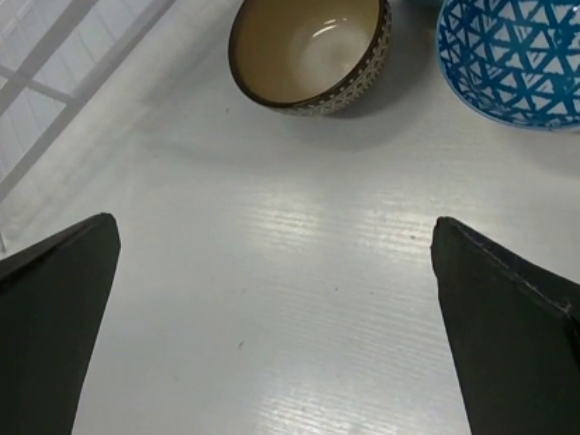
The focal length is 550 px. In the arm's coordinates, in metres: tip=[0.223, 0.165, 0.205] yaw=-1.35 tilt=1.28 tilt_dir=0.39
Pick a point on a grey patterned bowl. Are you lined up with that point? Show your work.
Grey patterned bowl: at (309, 37)
Going straight down, the gripper lands at: (466, 302)
Offset right in the image ≈ -0.087 m
Offset up in the image ≈ 0.192 m
Image right, in the arm's axes = (cos(yaw), sin(yaw)) = (cos(-1.35), sin(-1.35)) = (0.219, -0.976)
Image up, in the arm's axes = (-sin(yaw), cos(yaw)) = (0.976, 0.219)
Move = offset right × image right + offset up × image up = -0.087 × (0.219, -0.976) + 0.192 × (0.976, 0.219) = (0.168, 0.127) m
Target = tip + move = (0.223, 0.165) + (0.168, 0.127) = (0.391, 0.292) m
Distance to move = √(0.168² + 0.127²) = 0.211 m
Lined up (within 0.02 m)? 0.211 ≥ 0.02, so no
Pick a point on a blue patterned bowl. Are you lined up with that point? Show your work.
Blue patterned bowl: at (570, 20)
Going straight down, the gripper lands at: (466, 302)
Offset right in the image ≈ 0.079 m
Offset up in the image ≈ 0.151 m
Image right, in the arm's axes = (cos(yaw), sin(yaw)) = (cos(-1.35), sin(-1.35)) = (0.219, -0.976)
Image up, in the arm's axes = (-sin(yaw), cos(yaw)) = (0.976, 0.219)
Move = offset right × image right + offset up × image up = 0.079 × (0.219, -0.976) + 0.151 × (0.976, 0.219) = (0.165, -0.044) m
Target = tip + move = (0.223, 0.165) + (0.165, -0.044) = (0.388, 0.121) m
Distance to move = √(0.165² + (-0.044)²) = 0.171 m
Lined up (within 0.02 m)? 0.171 ≥ 0.02, so no
